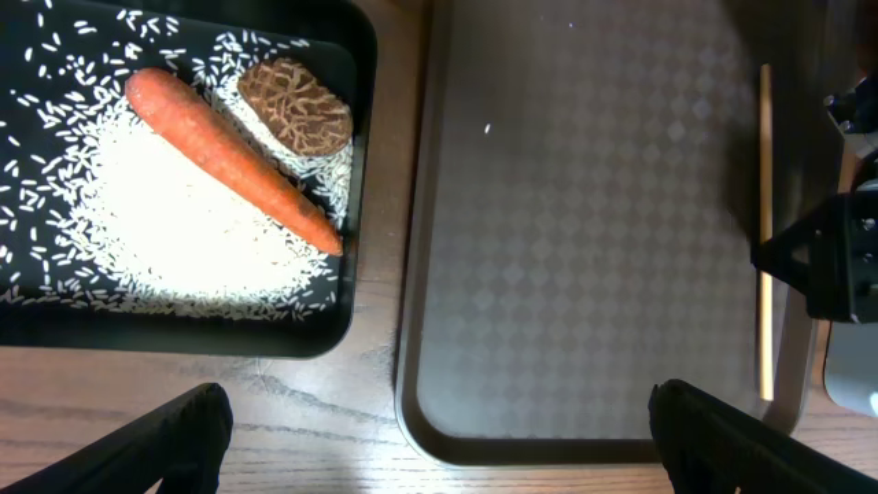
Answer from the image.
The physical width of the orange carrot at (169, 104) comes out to 0.023 metres.
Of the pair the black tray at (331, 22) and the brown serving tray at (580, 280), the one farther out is the brown serving tray.
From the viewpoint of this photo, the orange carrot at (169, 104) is 0.220 metres away.
